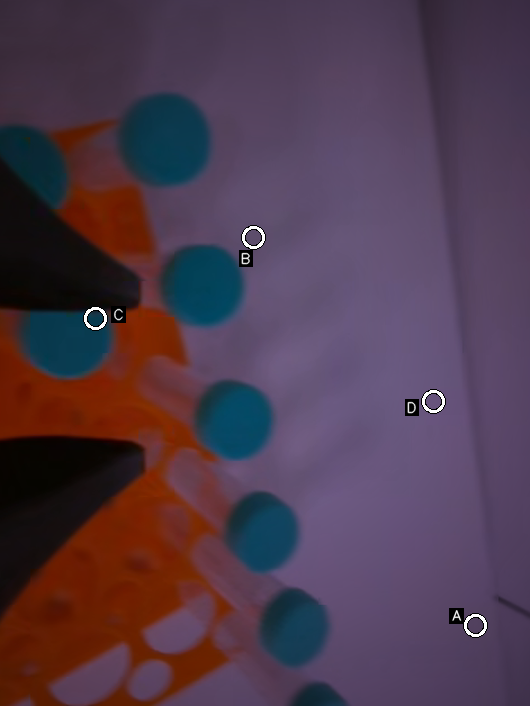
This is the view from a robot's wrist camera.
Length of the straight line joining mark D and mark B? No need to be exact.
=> roughly 15 centimetres
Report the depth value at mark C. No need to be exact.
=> roughly 16 centimetres
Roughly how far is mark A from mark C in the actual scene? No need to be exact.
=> roughly 38 centimetres
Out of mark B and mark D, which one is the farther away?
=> mark D
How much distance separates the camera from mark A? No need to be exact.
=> roughly 44 centimetres
